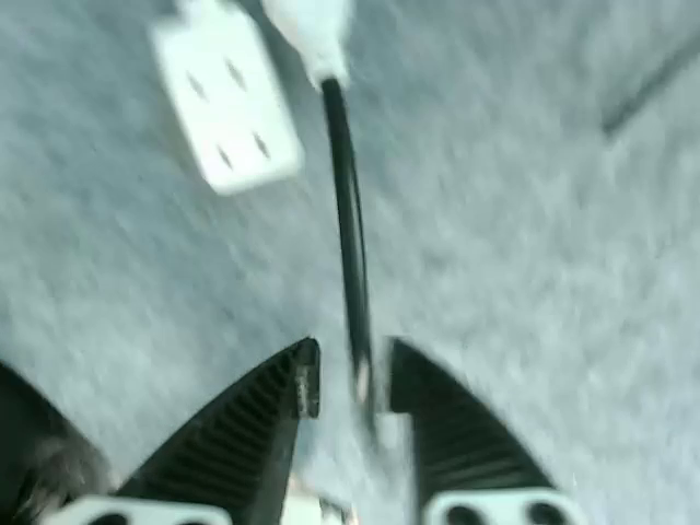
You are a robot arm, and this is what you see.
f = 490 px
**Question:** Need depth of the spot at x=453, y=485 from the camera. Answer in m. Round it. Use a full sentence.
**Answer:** The spot at x=453, y=485 sits 0.08 m from the camera.

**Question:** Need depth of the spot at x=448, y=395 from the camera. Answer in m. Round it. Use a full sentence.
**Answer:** The spot at x=448, y=395 sits 0.11 m from the camera.

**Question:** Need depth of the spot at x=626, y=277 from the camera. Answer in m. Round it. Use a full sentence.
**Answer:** The spot at x=626, y=277 sits 0.18 m from the camera.

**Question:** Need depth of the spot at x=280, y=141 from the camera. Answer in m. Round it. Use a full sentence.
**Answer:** The spot at x=280, y=141 sits 0.15 m from the camera.

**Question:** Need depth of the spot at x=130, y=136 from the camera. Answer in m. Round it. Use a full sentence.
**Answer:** The spot at x=130, y=136 sits 0.16 m from the camera.

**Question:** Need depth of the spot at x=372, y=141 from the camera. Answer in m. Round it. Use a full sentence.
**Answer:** The spot at x=372, y=141 sits 0.17 m from the camera.

